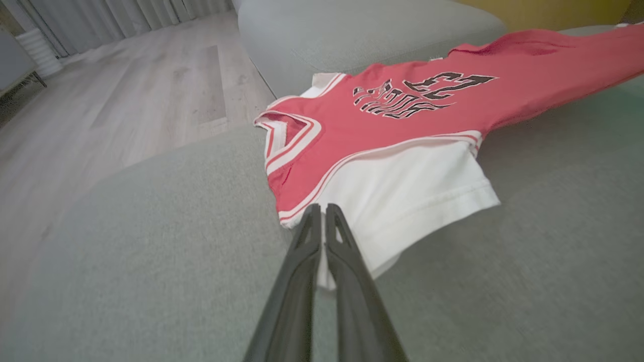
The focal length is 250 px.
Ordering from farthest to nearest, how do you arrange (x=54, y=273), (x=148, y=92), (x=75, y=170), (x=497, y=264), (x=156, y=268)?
1. (x=148, y=92)
2. (x=75, y=170)
3. (x=54, y=273)
4. (x=156, y=268)
5. (x=497, y=264)

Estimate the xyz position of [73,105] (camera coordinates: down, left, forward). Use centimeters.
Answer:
(-54.9, 159.1, 149.5)

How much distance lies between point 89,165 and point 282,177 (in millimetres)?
1227

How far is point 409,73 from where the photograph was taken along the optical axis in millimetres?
318

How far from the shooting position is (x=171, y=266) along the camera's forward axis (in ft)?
0.652

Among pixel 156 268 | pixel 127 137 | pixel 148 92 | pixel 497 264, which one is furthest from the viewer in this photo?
pixel 148 92

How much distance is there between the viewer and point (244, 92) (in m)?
1.259

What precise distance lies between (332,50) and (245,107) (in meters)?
0.718

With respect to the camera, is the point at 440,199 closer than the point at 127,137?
Yes

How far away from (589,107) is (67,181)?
4.876 ft

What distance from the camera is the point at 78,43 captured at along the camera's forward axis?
8.257 ft

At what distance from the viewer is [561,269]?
0.501 feet

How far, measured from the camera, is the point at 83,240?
0.243 m

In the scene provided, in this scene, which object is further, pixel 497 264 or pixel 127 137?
pixel 127 137

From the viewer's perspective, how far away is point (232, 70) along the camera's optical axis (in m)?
1.490

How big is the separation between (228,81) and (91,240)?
1.362 metres

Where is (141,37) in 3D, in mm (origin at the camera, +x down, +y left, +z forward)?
(-1627, 1904, 2504)

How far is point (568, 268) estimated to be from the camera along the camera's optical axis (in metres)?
0.152

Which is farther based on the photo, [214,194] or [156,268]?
[214,194]

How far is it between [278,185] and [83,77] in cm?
265.1

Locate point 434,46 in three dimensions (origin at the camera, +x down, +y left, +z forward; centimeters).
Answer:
(-32.9, -25.4, 54.4)

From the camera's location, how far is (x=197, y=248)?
0.206 metres

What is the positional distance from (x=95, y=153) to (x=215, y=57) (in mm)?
1038
